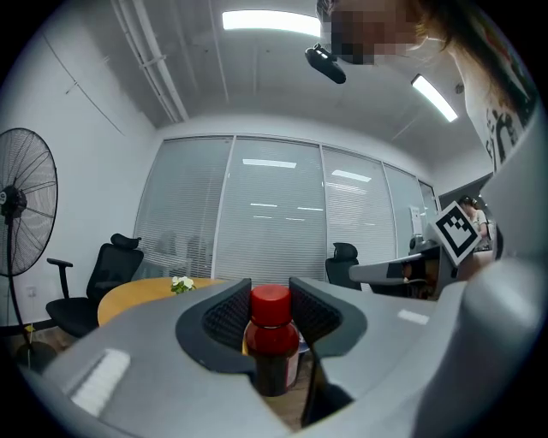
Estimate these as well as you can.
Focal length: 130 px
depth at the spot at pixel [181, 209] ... 121 centimeters
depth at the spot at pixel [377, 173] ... 157 centimeters
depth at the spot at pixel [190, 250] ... 114 centimeters
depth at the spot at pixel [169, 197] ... 123 centimeters
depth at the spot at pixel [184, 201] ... 124 centimeters
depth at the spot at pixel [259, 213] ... 128 centimeters
